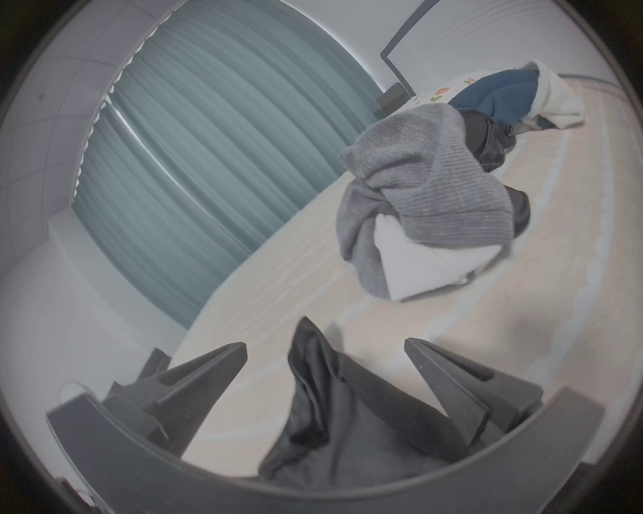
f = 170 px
* **depth of the spot at <329, 208>:** 584 millimetres.
* **the spot at <392, 350> camera range:** 125 millimetres.
* **farther one between the spot at <252, 399> and the spot at <400, 271>:** The spot at <252, 399>.
* **lens-to-spot at <185, 257> distance:** 1433 millimetres.
